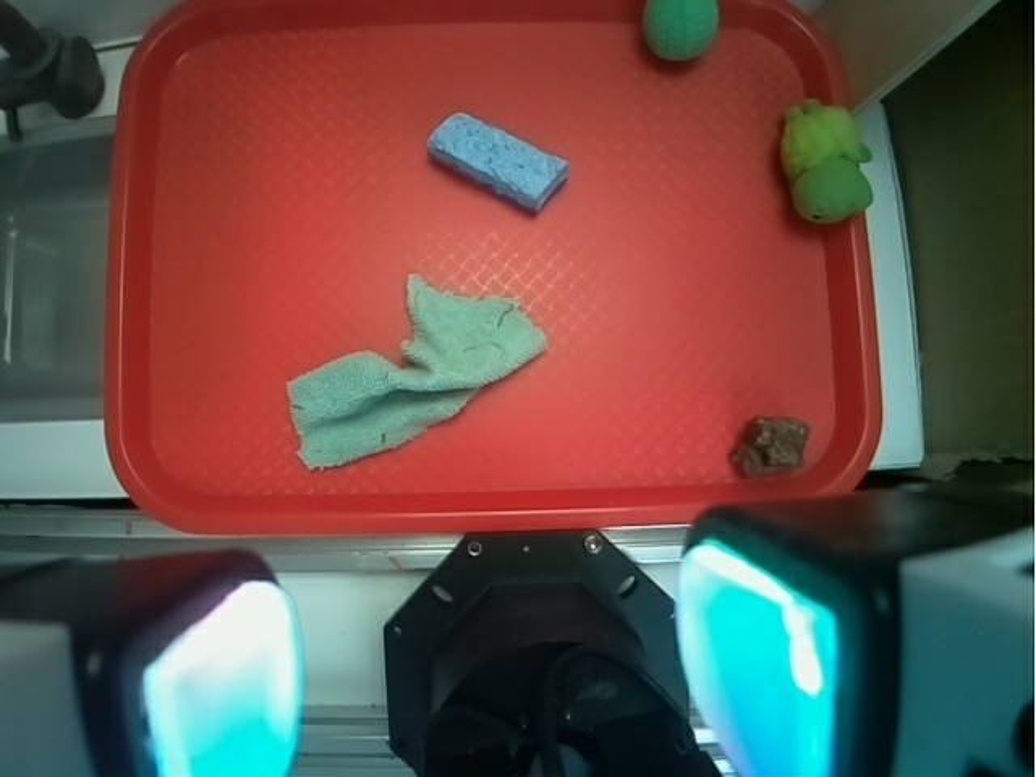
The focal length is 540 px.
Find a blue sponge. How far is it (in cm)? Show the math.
Position in the image: (499, 159)
Edges: (435, 129), (556, 190)
Size in the image = sqrt((556 - 435)^2 + (190 - 129)^2) = 136 px
Actual size ≈ 7.2 cm
Depth = focal length * actual size / size in the image = 540 * 7.2 / 136 = 28.6 cm
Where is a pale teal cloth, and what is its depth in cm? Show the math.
Position in the image: (413, 377)
Edges: (299, 444), (499, 298)
Size in the image = sqrt((499 - 299)^2 + (444 - 298)^2) = 248 px
Actual size ≈ 12.9 cm
Depth = focal length * actual size / size in the image = 540 * 12.9 / 248 = 28.1 cm
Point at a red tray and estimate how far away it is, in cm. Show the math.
Position in the image: (138, 324)
Edges: (109, 267), (868, 267)
Size in the image = 868 - 109 = 759 px
Actual size ≈ 40.5 cm
Depth = focal length * actual size / size in the image = 540 * 40.5 / 759 = 28.8 cm
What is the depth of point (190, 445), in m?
0.28
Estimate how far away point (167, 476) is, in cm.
27.8
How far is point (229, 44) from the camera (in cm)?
29.4
